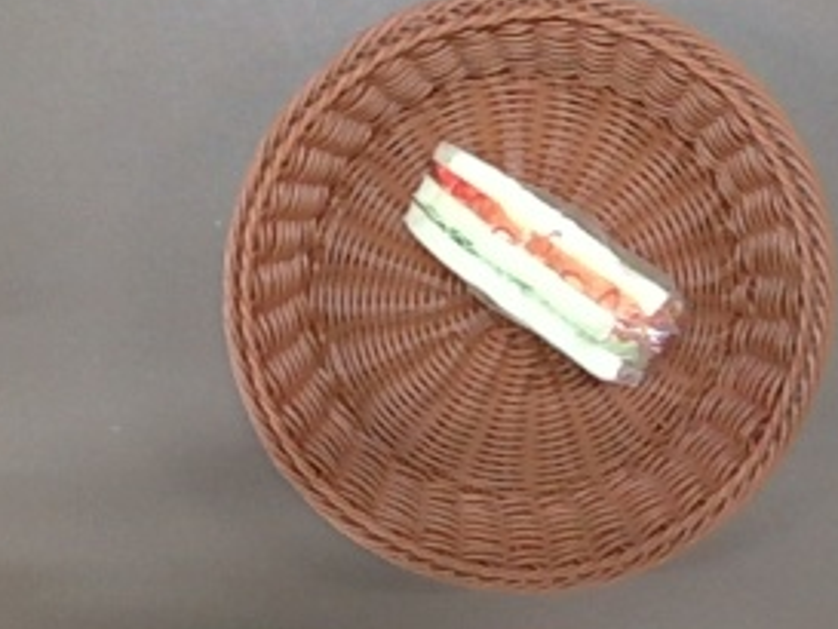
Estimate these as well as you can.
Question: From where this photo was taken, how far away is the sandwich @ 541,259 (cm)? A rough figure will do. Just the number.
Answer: 53

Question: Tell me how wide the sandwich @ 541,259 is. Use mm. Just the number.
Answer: 50

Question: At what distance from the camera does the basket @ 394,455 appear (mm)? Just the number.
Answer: 630

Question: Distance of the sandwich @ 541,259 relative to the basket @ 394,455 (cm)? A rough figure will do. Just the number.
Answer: 15

